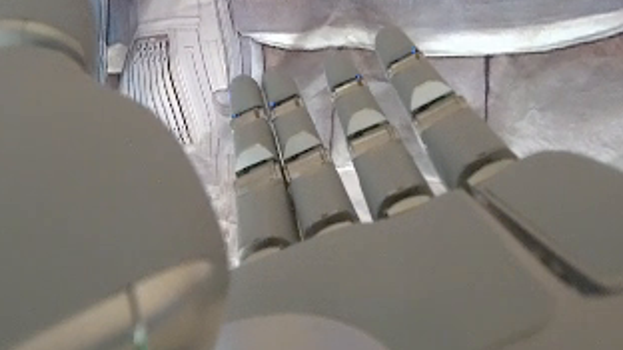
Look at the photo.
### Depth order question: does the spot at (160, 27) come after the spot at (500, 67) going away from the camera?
yes

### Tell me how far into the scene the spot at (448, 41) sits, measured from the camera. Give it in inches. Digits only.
21.1

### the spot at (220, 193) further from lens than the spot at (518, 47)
yes

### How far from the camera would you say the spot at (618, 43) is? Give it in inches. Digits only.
17.6

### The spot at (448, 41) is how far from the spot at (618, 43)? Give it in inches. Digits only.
6.7

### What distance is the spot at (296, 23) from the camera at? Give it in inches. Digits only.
25.0

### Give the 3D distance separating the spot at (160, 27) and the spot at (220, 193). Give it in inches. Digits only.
10.5

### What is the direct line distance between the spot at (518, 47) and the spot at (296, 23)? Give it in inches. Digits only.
11.8

